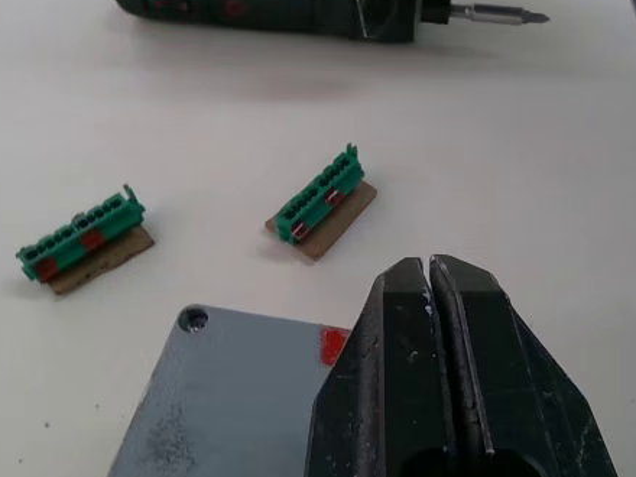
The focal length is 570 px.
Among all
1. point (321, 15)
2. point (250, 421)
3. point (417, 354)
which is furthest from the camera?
point (321, 15)

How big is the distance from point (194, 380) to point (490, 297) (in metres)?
0.09

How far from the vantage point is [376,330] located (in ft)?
0.23

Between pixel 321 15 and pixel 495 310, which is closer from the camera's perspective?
pixel 495 310

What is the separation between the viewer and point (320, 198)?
0.23 m

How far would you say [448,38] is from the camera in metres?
0.31

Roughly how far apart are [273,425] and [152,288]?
10.9cm

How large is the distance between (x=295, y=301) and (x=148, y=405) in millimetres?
86

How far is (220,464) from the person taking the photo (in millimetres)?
129

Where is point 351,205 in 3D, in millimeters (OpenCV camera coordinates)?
(15, -14, 240)

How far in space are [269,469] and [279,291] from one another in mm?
98

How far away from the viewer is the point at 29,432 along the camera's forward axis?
0.19 metres

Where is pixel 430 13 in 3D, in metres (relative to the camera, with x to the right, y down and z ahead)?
(0.058, -0.117, 0.289)

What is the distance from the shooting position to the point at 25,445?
0.629 feet

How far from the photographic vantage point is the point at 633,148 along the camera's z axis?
25.3 centimetres

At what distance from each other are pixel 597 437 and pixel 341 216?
0.18 m

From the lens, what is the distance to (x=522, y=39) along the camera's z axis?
30.4cm

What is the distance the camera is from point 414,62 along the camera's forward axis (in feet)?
0.97

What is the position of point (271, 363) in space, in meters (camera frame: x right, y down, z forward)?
(-0.011, 0.031, 0.143)

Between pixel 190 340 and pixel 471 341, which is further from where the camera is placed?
pixel 190 340

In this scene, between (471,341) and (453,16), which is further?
(453,16)

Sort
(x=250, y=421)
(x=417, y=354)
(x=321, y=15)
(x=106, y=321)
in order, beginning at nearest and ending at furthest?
(x=417, y=354), (x=250, y=421), (x=106, y=321), (x=321, y=15)

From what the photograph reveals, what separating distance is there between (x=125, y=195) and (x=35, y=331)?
0.07m
